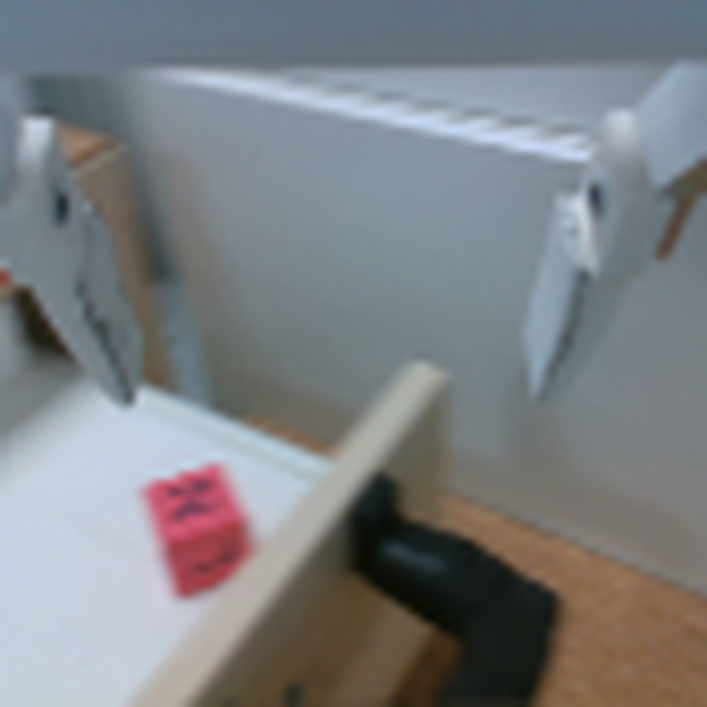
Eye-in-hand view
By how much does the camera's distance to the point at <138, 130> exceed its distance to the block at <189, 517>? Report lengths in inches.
around 5.0 inches
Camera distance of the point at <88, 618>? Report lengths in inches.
around 13.7 inches
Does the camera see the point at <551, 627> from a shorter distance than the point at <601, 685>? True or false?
true
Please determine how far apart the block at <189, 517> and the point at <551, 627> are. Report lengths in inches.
around 5.7 inches
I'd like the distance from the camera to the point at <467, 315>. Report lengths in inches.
around 16.6 inches
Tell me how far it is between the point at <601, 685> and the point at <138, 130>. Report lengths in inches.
around 14.1 inches
